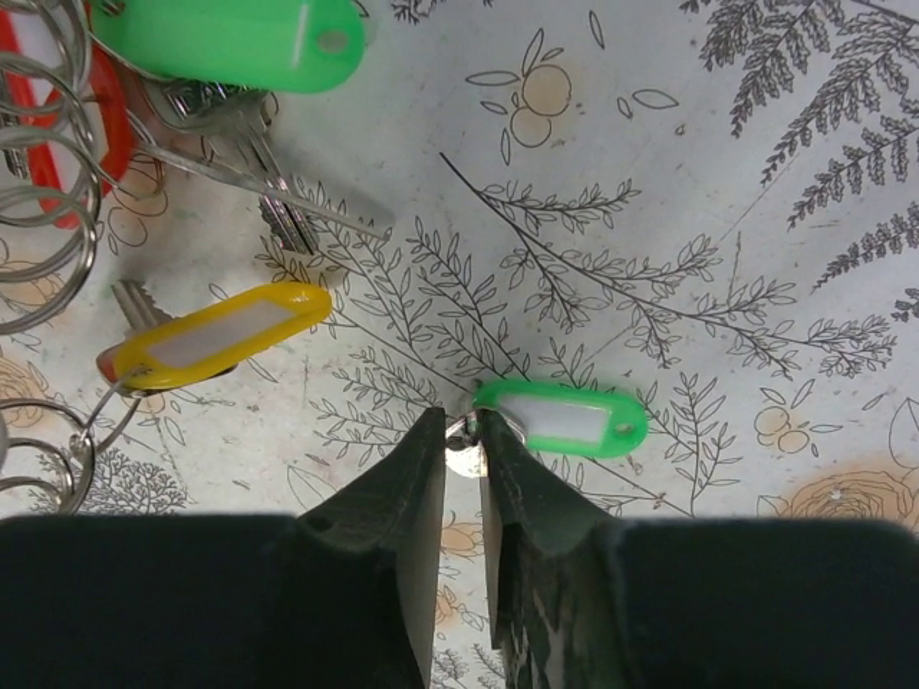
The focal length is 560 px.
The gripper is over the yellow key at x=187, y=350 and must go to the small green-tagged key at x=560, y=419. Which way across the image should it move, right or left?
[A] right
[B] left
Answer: [A] right
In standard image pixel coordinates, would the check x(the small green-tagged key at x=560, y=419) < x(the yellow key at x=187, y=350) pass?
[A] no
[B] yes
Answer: [A] no
